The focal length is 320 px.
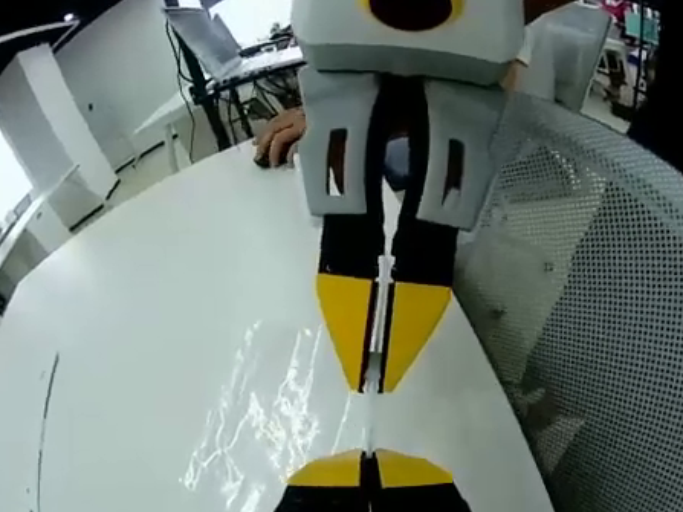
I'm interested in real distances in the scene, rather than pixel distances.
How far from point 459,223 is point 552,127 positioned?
0.150 meters

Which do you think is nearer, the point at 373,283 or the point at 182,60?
the point at 373,283

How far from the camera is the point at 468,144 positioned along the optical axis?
0.113 meters

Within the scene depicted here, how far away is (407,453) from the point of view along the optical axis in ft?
0.618

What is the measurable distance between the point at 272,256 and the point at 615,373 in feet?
1.154

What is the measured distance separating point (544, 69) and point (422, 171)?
750 millimetres

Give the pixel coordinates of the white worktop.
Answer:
(141, 376)

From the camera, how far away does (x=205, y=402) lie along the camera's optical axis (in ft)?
0.836

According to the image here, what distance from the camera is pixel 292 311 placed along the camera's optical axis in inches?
12.02

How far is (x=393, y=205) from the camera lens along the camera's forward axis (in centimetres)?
37.8

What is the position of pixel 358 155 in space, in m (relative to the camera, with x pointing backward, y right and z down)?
(-0.121, 0.006, -0.039)

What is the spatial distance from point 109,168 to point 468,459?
4819mm

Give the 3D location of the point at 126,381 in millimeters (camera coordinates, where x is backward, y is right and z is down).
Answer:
(-295, -256, 134)

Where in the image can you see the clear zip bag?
(372, 419)

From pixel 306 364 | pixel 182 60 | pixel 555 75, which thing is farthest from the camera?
pixel 182 60

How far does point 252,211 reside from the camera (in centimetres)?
45.3

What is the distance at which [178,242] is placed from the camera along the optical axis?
461 mm

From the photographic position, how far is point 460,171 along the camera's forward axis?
0.116 m

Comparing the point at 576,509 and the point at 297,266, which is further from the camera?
the point at 297,266
